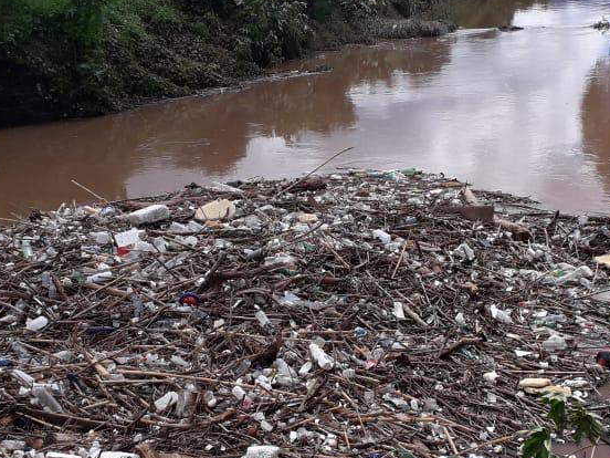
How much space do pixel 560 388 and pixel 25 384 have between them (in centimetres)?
242

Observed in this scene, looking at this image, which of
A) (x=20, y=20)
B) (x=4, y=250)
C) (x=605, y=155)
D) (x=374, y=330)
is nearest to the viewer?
(x=374, y=330)

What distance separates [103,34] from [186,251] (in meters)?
7.77

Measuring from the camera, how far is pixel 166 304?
4.41m

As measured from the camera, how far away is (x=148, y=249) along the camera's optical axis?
16.7 ft

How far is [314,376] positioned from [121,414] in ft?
2.83

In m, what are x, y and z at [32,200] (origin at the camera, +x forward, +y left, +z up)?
(7.89, 2.51, 0.26)

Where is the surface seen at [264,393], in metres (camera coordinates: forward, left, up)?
(3.68, 0.17, -0.71)

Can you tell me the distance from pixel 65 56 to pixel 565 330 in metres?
8.86

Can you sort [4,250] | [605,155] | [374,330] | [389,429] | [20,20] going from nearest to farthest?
[389,429], [374,330], [4,250], [605,155], [20,20]

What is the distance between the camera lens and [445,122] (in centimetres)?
1009

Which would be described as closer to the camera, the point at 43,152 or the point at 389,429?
the point at 389,429

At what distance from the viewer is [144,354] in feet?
13.1

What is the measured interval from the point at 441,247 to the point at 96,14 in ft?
25.5

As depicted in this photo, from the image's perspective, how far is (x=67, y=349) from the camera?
13.3ft

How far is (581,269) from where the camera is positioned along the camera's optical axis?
17.4 ft

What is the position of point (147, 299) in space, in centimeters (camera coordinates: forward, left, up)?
(447, 83, -37)

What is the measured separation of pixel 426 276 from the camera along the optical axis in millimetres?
4949

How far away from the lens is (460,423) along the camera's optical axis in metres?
3.64

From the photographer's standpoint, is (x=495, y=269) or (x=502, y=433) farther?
(x=495, y=269)

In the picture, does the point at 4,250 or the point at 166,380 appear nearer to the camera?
the point at 166,380

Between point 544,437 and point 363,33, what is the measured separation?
15.4m

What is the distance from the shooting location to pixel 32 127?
10979mm
